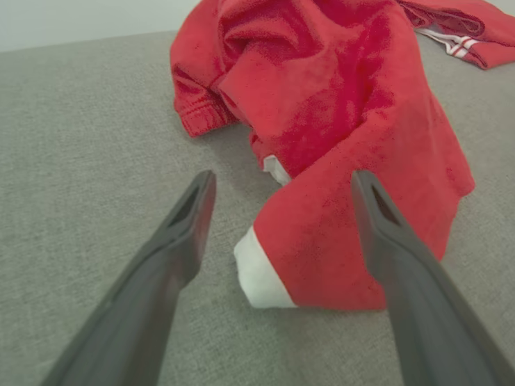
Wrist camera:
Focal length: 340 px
The maximum extent of the cuff is roughly 3 cm.
The photo places the cuff at a depth of 13 cm.
